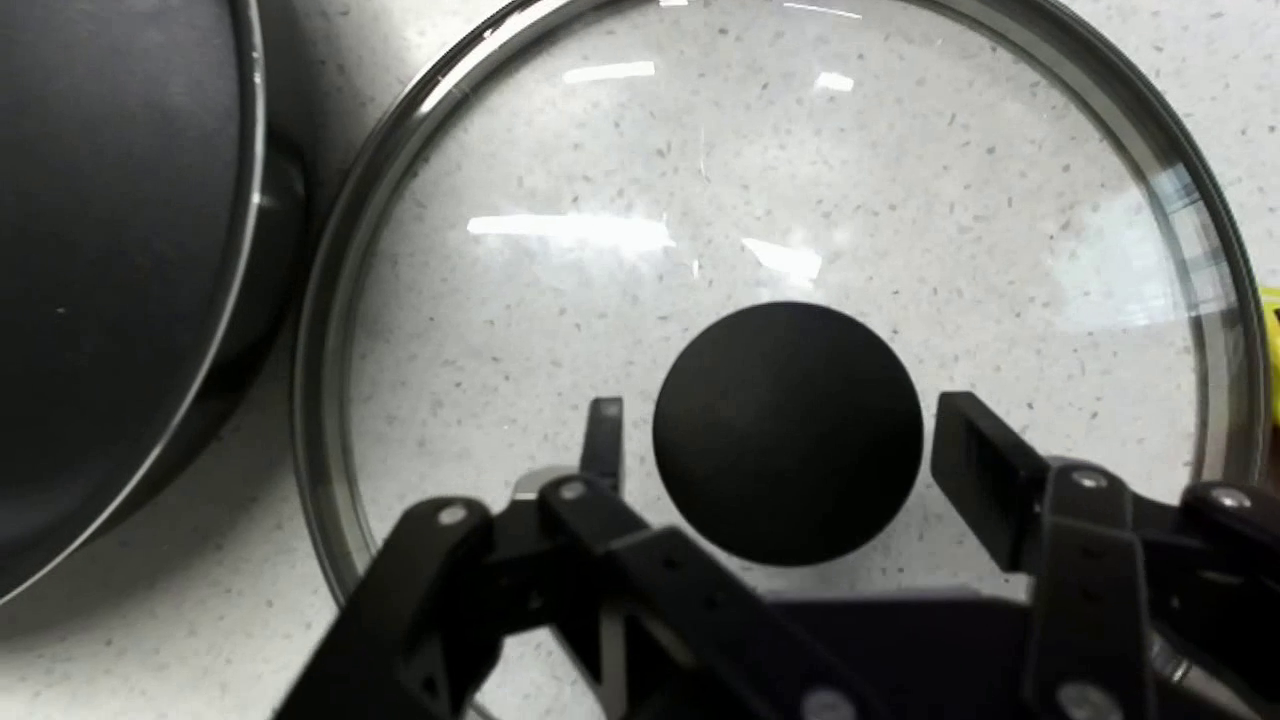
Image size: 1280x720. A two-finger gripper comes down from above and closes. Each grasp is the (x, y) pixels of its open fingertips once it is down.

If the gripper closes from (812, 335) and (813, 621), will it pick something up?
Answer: No

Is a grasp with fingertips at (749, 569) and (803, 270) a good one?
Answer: Yes

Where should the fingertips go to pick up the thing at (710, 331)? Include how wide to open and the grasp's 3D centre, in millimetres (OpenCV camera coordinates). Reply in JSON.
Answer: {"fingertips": [[658, 519], [884, 317]], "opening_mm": 77, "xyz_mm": [31, 17, 186]}

